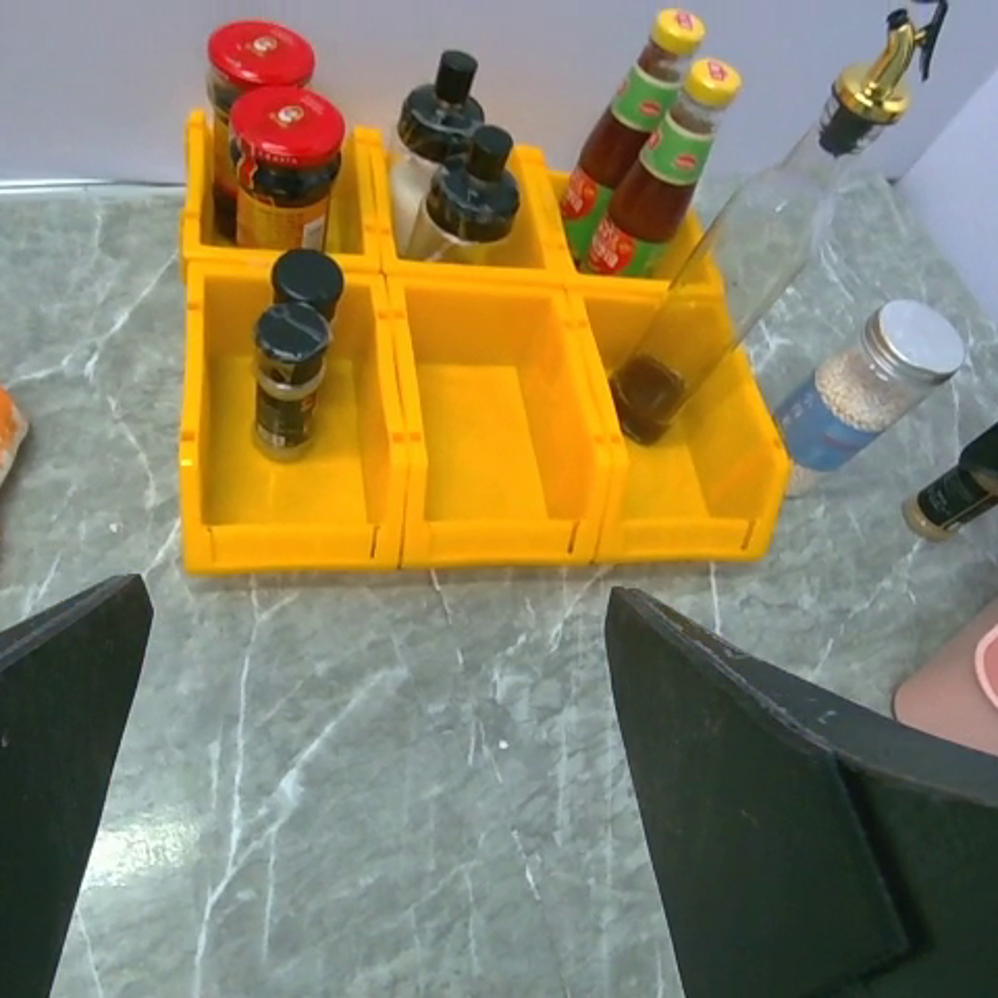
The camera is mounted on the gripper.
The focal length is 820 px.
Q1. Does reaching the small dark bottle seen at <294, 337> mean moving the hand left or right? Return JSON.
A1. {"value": "left"}

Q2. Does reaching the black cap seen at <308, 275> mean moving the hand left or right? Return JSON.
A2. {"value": "left"}

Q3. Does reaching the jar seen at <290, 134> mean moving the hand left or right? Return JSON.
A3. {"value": "left"}

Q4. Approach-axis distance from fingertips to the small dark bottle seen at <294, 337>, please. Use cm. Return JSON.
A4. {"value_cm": 26.0}

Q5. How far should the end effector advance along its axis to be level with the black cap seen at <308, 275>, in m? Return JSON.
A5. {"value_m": 0.306}

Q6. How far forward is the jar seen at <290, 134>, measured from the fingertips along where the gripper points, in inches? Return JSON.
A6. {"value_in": 14.7}

